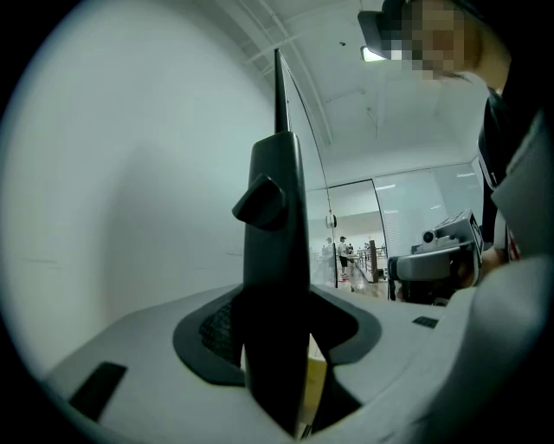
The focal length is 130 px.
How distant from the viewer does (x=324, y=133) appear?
2297mm

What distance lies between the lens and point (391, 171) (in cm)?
187.2

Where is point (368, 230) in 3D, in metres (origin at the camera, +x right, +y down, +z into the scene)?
(1.669, 0.164, 2.114)

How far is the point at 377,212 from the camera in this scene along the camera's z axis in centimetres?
198.0

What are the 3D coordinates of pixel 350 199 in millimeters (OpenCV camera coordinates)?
(1349, -413, 2221)

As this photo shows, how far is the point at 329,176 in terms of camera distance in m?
2.406

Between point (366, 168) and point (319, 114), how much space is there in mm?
1330

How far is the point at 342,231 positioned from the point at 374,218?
0.635 meters

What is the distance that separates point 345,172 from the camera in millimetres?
2279

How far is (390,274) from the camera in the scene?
10.8 cm

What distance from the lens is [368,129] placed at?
82.76 inches

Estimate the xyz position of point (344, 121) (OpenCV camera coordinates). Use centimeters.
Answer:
(132.2, -197.0, 205.4)

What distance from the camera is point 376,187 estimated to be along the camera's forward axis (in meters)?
1.974

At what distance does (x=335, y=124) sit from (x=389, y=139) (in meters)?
1.170

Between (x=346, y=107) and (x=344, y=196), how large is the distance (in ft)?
5.547

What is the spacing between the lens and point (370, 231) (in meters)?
2.096

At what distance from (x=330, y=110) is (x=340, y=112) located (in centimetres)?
21.2
